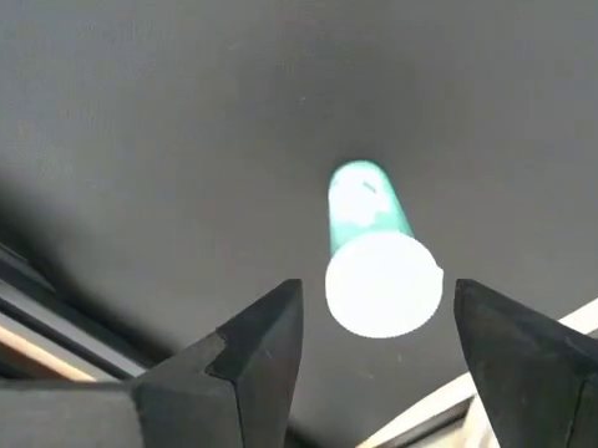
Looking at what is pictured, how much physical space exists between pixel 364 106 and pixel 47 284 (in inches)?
5.28

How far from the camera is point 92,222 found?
0.155 m

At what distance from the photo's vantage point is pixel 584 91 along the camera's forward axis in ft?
0.412

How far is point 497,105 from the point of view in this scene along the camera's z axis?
0.423 ft

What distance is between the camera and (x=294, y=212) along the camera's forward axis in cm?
15.1

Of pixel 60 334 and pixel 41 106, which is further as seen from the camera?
pixel 60 334

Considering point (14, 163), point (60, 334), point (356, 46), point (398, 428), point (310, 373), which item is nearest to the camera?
point (356, 46)

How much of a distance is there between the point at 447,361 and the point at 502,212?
0.084 meters

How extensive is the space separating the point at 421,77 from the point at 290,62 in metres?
0.042

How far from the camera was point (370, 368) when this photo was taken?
0.194 meters

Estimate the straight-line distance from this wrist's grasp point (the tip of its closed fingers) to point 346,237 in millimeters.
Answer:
20

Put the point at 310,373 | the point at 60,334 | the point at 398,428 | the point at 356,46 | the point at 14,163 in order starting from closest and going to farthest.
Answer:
the point at 356,46 → the point at 14,163 → the point at 60,334 → the point at 310,373 → the point at 398,428

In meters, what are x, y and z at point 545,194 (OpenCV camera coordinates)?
(0.094, -0.011, 0.145)

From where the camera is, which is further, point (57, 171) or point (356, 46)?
point (57, 171)

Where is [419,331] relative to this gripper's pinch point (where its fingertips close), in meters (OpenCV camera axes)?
(0.035, 0.030, 0.073)

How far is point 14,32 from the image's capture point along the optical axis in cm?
12.5

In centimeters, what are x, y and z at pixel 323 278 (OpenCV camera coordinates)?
(1.0, 2.2, 16.6)

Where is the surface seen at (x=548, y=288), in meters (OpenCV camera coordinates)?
(0.110, 0.028, 0.167)

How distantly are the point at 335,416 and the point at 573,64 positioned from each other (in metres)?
0.191

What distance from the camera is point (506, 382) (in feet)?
0.238

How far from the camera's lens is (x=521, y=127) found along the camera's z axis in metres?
0.133

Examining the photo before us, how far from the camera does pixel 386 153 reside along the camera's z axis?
0.139 meters

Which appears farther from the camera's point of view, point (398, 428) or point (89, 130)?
point (398, 428)

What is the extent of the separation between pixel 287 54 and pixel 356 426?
190mm

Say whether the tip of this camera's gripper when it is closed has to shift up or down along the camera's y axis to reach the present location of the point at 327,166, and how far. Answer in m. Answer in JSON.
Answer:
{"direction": "up", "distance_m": 0.041}

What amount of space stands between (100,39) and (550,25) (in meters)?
0.135

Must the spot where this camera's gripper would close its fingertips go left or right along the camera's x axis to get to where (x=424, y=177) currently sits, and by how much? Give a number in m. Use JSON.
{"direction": "right", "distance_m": 0.025}
